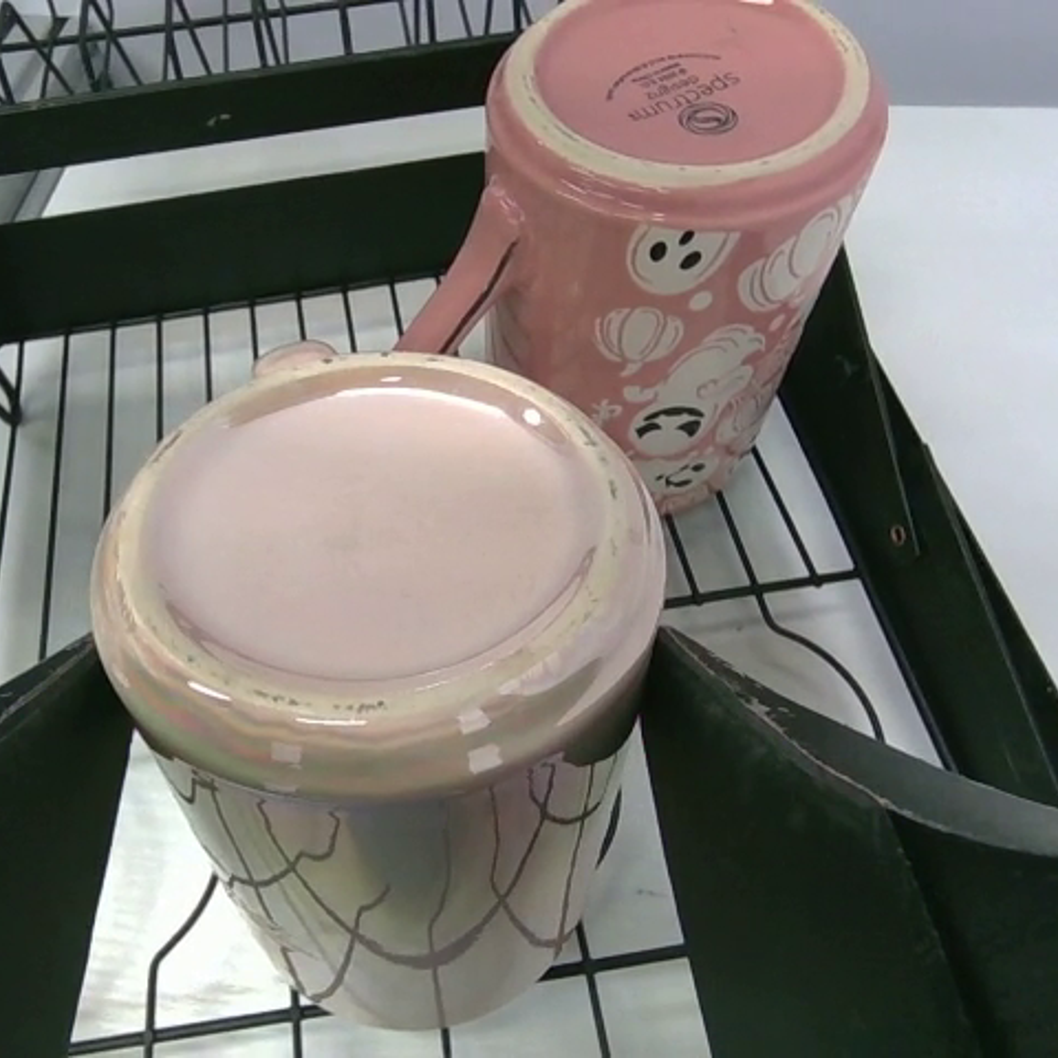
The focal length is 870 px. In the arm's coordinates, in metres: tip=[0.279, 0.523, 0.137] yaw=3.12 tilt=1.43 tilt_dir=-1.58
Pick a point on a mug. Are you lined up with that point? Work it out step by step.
Mug: pixel (684, 148)
Spot straight below the gripper: (390, 653)
Offset right in the image ≈ 0.061 m
Offset up in the image ≈ 0.101 m
Image right, in the arm's axes = (cos(yaw), sin(yaw)) = (cos(3.12), sin(3.12)) = (-1.000, 0.022)
Image up, in the arm's axes = (-sin(yaw), cos(yaw)) = (-0.022, -1.000)
Move = offset right · image right + offset up · image up = 0.061 · (-1.000, 0.022) + 0.101 · (-0.022, -1.000) = (-0.063, -0.100) m
Goal = tip + move = (0.279, 0.523) + (-0.063, -0.100) = (0.216, 0.423) m
Length of the move = √((-0.063)² + (-0.100)²) = 0.118 m
Lined up (within 0.02 m)? 0.118 ≥ 0.02, so no
